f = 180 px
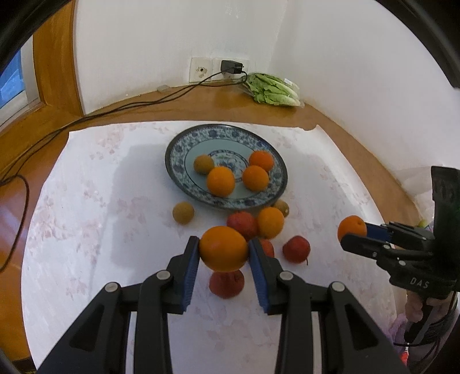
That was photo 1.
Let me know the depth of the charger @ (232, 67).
44.6cm

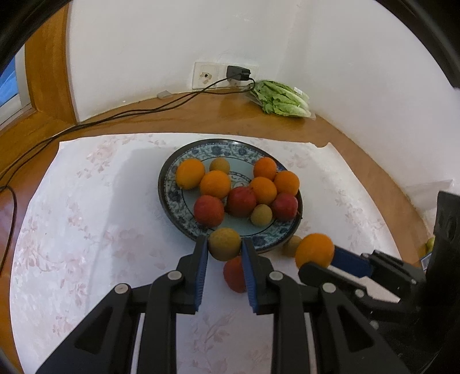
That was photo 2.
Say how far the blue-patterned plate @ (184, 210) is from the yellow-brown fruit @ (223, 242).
8.2cm

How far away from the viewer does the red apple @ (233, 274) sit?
13.7cm

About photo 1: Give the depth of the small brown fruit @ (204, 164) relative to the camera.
21.9cm

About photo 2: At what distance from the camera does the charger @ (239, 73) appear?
43.2cm

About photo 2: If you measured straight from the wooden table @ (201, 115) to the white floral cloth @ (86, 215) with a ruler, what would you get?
30.4cm

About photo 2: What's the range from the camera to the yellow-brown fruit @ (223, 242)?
11.2cm

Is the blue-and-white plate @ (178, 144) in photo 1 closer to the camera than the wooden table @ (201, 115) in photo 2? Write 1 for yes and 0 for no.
1

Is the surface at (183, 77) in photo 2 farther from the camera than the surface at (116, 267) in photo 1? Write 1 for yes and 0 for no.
1

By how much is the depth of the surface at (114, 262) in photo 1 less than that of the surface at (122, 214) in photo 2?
2.3cm

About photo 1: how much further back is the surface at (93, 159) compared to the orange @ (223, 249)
11.4cm

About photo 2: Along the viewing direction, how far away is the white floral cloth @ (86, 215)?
15.6cm

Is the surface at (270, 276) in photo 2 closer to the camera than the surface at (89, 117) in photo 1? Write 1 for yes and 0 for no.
1

